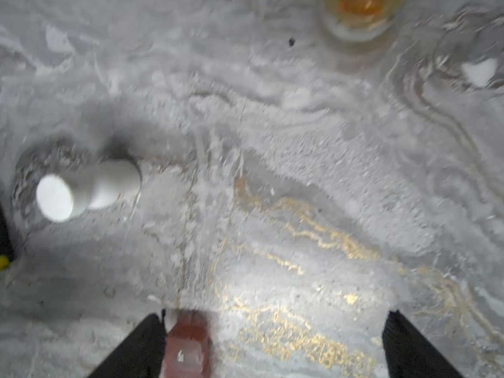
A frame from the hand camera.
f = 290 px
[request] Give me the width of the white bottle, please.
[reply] 3.0 cm
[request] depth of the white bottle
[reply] 22.8 cm
